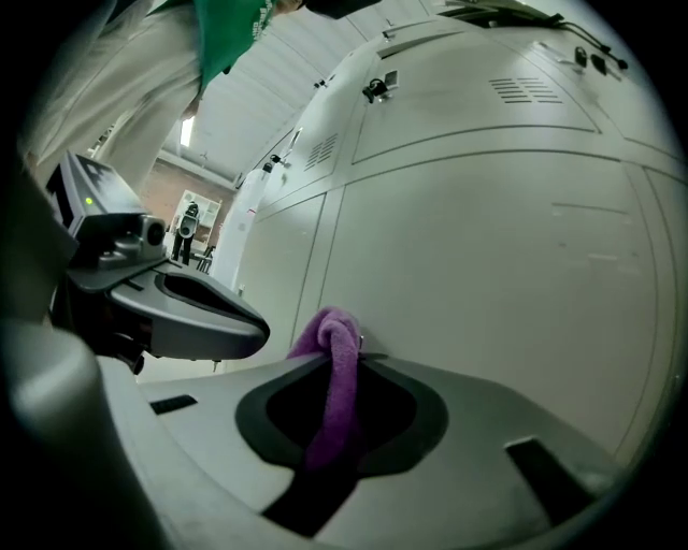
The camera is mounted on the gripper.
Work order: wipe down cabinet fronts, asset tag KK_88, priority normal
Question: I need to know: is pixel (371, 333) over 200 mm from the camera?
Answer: No.

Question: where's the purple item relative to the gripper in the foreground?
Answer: It is draped through the dark-rimmed opening of the gripper.

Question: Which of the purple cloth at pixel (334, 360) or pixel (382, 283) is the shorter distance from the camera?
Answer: Should be the purple cloth at pixel (334, 360).

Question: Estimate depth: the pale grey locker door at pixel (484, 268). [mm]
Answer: Roughly 76 mm from the viewpoint.

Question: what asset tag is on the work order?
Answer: KK_88

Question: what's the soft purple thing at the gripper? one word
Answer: Cloth

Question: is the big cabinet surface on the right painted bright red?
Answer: No, it's pale grey.

